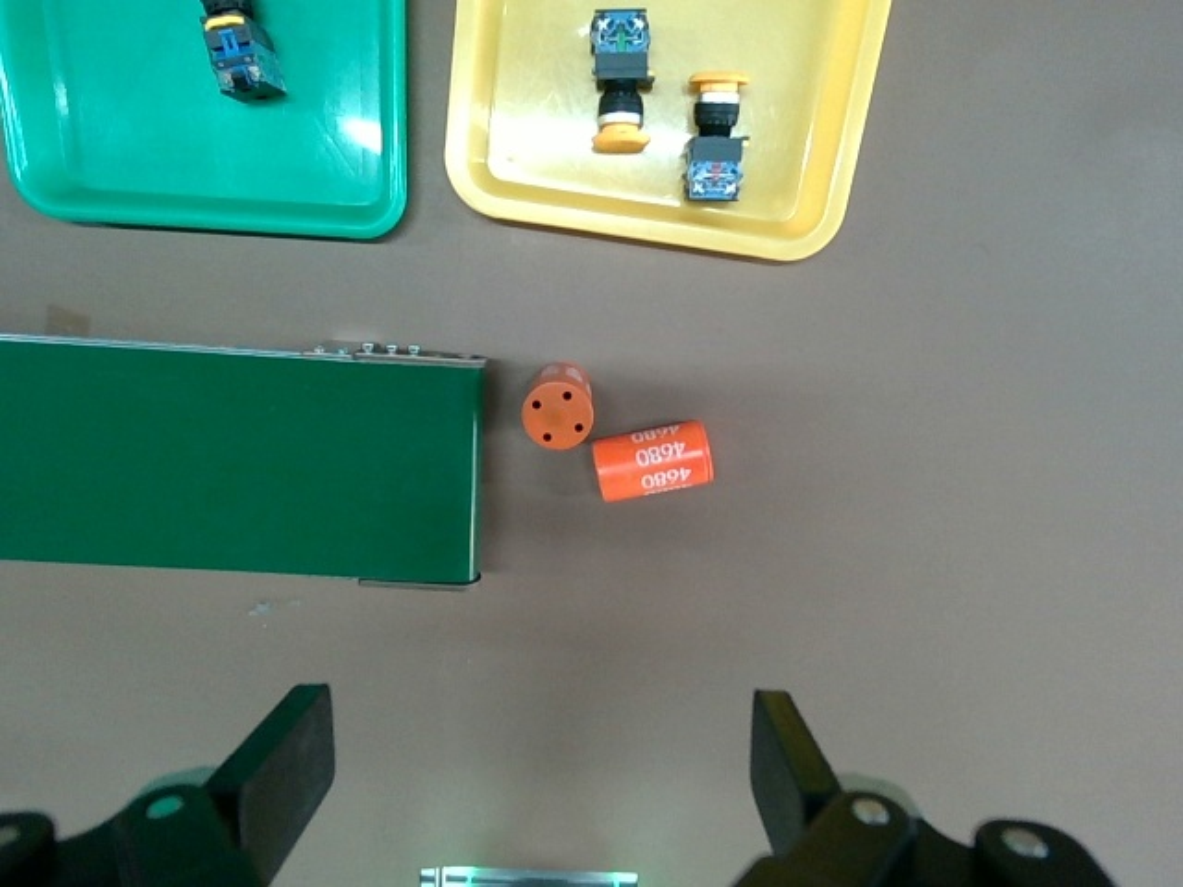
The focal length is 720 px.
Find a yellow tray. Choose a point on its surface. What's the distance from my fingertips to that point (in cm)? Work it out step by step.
Where the fingertips would meet: pixel (549, 707), depth ≈ 16.4 cm
Yellow tray: pixel (524, 165), depth ≈ 48.7 cm
Forward = object depth - fingertip depth = 48.7 - 16.4 = 32.3 cm
Right of the fingertips ≈ -3.8 cm
Down from the fingertips ≈ -25.2 cm
Total distance = √(forward² + right² + down²) = √(32.3² + (-3.8)² + (-25.2)²) = 41.1 cm
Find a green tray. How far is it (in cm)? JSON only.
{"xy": [124, 133], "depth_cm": 47.4}
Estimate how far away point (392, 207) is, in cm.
47.1
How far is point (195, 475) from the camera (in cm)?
46.7
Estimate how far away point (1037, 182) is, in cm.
49.6
